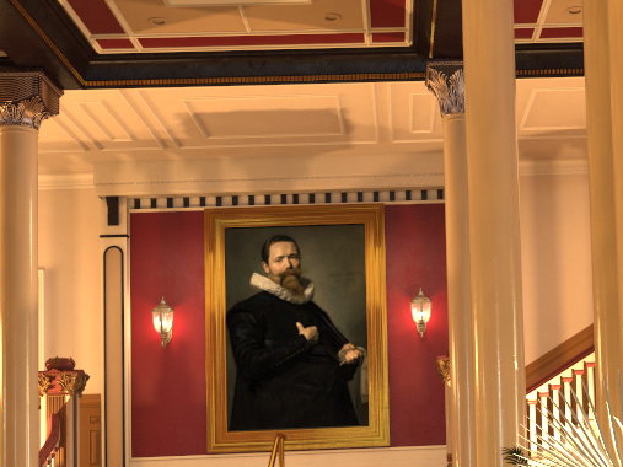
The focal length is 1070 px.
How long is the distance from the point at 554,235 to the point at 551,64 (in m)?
4.86

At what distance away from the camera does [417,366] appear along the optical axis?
14.9m

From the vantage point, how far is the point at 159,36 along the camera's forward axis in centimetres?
1076

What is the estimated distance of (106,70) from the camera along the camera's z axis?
11.3 metres

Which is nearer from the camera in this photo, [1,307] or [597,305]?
[597,305]

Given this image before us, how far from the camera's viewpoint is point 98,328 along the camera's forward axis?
1565 cm

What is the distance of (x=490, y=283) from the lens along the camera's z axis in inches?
274

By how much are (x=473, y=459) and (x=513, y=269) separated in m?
3.40

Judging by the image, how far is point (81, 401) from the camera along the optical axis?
15.4m

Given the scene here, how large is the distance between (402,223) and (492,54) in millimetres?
8165

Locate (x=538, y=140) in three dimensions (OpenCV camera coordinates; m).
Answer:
(3.08, -1.26, 14.60)

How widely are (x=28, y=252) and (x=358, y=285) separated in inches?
224

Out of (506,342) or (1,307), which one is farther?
(1,307)

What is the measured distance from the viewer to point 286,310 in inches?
599

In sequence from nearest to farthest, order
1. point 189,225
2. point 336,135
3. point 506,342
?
point 506,342 → point 336,135 → point 189,225

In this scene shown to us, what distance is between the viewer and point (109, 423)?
15.0 meters

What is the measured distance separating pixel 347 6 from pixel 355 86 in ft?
7.98

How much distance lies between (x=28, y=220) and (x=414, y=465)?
259 inches

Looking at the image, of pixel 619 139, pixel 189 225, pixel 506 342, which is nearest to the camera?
pixel 619 139

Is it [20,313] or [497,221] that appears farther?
[20,313]

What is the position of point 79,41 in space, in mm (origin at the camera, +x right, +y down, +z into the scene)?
(-2176, -1769, 10823)

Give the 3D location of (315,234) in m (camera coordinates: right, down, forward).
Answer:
(0.07, 0.02, 15.41)

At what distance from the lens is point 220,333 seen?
1520cm
